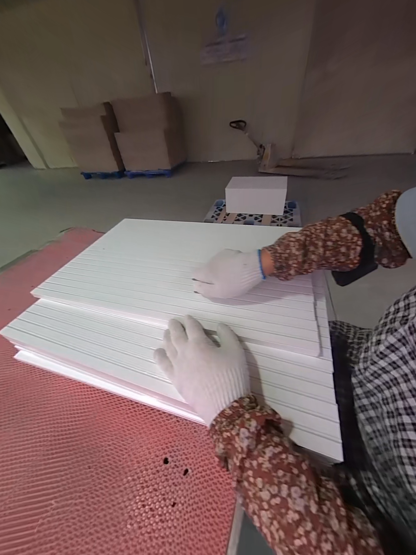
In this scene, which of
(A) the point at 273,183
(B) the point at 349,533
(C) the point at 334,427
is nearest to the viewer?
(B) the point at 349,533

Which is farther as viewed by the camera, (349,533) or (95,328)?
(95,328)

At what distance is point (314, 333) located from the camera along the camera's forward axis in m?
0.32

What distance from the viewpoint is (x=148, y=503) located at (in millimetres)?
262

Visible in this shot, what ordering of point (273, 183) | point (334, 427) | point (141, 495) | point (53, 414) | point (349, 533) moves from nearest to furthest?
1. point (349, 533)
2. point (334, 427)
3. point (141, 495)
4. point (53, 414)
5. point (273, 183)

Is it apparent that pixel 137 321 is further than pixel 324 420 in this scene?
Yes

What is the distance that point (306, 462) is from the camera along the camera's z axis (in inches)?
8.01

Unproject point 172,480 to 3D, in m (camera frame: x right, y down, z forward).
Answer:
(-0.048, 0.280, 0.276)

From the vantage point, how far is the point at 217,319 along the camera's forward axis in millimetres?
357

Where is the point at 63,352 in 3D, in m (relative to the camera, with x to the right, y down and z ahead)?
(-0.259, 0.135, 0.359)

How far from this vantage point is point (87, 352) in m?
0.35

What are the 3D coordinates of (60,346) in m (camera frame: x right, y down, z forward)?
(-0.267, 0.124, 0.363)

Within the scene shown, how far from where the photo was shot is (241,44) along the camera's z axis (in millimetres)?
1841

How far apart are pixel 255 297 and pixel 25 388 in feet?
1.56

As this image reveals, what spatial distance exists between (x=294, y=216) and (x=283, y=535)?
6.362 feet

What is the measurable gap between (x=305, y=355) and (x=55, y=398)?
17.52 inches

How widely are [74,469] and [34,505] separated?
5.5 cm

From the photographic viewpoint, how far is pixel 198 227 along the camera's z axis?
62.8cm

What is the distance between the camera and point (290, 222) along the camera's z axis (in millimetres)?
1772

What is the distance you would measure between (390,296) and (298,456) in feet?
3.79

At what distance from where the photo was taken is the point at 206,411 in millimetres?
236

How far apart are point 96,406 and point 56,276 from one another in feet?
1.04
